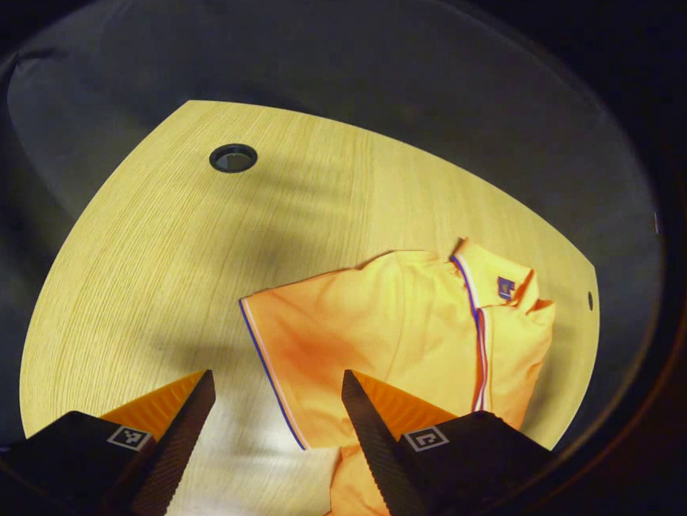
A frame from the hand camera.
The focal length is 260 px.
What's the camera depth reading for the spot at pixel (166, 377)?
144 millimeters
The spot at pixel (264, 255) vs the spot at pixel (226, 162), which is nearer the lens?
the spot at pixel (264, 255)
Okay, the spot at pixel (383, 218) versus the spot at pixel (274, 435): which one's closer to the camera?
the spot at pixel (274, 435)
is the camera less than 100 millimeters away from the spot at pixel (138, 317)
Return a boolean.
false
